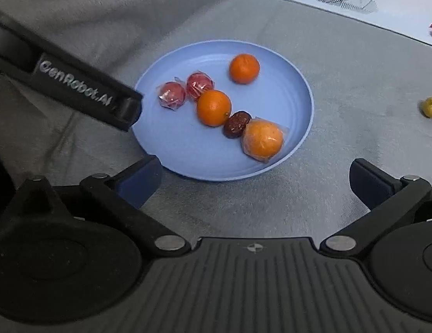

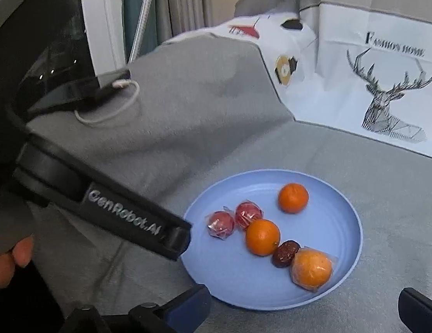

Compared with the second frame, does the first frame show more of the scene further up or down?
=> down
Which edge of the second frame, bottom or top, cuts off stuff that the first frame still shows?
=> bottom
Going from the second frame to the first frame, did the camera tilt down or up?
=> down
